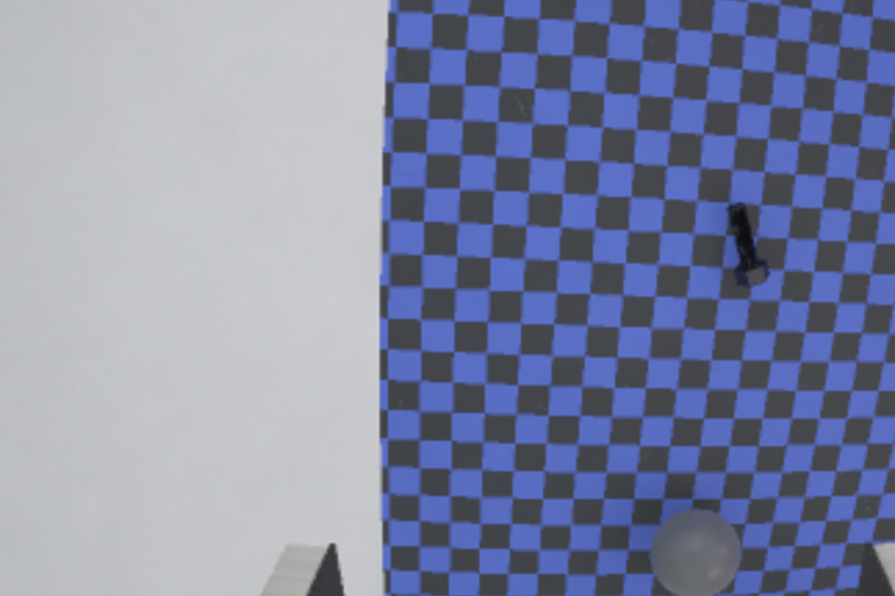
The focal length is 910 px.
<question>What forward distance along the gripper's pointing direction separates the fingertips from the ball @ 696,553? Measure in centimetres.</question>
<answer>Roughly 20.3 cm.</answer>
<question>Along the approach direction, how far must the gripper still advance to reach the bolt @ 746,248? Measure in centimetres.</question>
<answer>Approximately 23.7 cm.</answer>
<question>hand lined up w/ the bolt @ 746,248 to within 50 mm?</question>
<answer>No</answer>
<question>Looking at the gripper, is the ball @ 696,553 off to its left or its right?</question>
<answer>Going by the photo, right.</answer>
